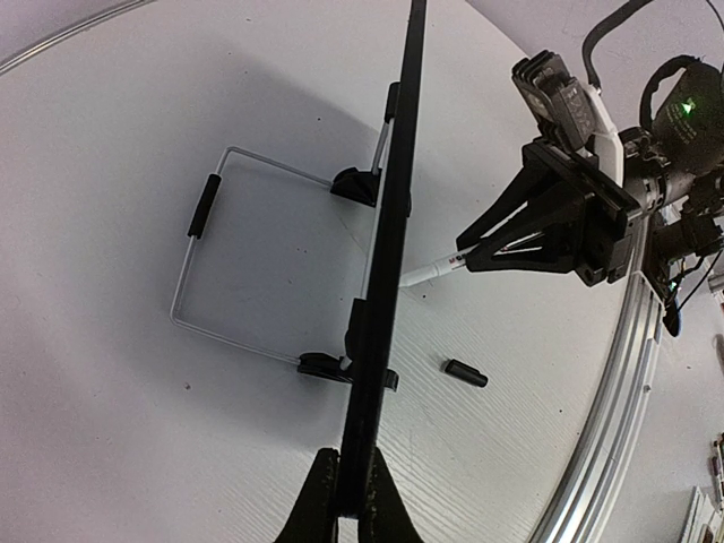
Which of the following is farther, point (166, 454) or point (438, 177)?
point (438, 177)

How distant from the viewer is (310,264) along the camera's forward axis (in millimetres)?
306

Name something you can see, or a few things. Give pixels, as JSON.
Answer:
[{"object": "wire stand", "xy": [205, 206]}]

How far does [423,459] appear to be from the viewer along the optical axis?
279 mm

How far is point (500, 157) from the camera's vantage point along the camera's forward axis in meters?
0.448

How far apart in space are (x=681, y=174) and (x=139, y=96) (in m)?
0.455

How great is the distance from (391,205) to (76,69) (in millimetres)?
403

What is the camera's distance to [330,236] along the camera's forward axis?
32.1cm

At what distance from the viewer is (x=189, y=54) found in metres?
0.339

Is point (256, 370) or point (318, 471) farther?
point (256, 370)

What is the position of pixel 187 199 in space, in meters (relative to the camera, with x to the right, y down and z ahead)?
(-0.132, -0.052, 0.286)

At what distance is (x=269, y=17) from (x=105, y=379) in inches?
16.93

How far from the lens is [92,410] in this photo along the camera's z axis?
0.208m

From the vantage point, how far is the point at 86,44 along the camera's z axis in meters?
0.301

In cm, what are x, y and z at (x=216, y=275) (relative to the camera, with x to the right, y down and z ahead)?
(-10.1, 0.8, 27.5)

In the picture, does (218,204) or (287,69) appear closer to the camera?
(218,204)

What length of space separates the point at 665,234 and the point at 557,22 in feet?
1.418

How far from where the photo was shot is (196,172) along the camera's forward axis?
297mm
